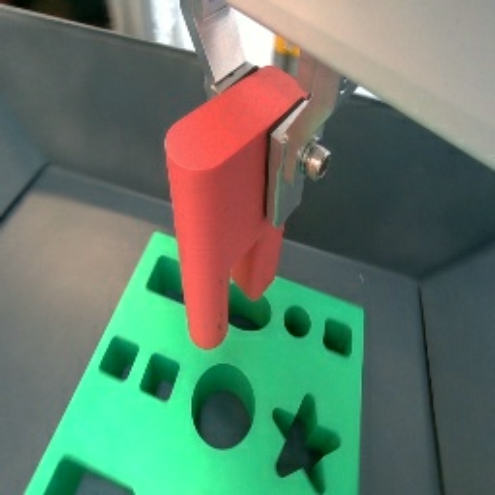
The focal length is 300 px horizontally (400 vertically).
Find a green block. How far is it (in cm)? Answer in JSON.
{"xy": [134, 420], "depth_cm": 23.9}
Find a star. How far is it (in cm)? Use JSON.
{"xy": [306, 443], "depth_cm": 28.0}
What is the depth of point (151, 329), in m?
0.278
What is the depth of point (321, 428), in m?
0.249
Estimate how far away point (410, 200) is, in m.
0.344
